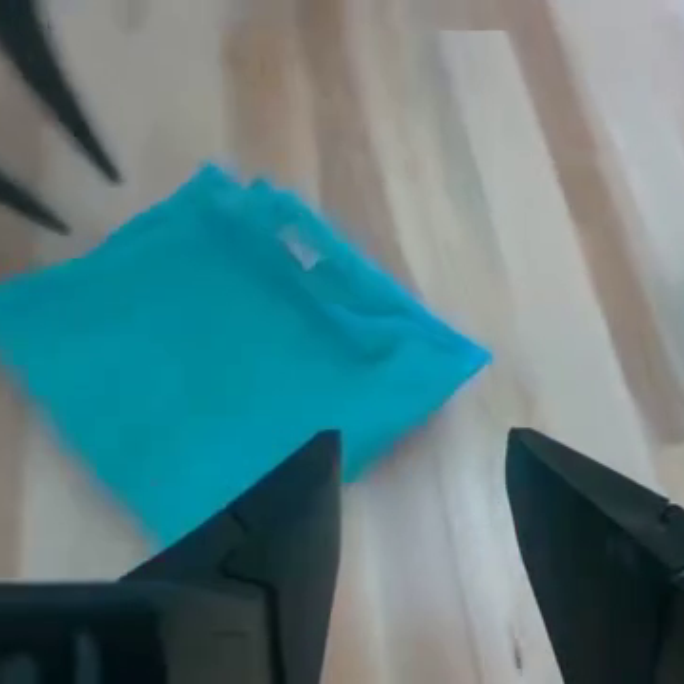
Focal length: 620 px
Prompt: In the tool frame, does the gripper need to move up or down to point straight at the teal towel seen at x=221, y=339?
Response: down

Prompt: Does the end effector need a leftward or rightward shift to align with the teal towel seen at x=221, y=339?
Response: left

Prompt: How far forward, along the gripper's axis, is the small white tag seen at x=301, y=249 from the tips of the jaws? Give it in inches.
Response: 7.5 inches

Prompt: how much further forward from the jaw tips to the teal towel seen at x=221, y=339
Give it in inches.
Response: 6.1 inches

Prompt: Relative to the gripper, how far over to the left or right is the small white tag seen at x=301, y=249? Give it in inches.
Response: left by 1.7 inches

